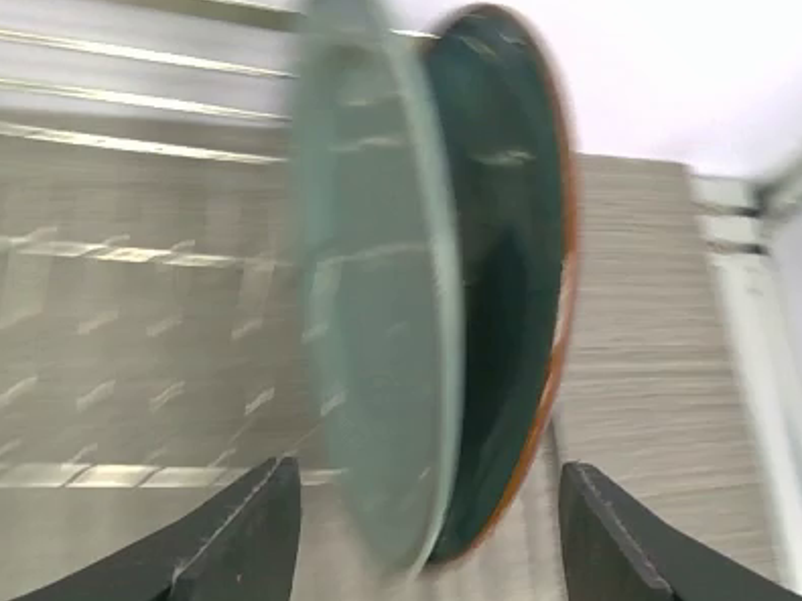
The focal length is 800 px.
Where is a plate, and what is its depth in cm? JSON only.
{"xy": [500, 102], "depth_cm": 25.0}
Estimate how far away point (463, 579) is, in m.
0.411
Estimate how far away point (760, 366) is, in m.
0.540
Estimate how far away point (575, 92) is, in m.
0.460
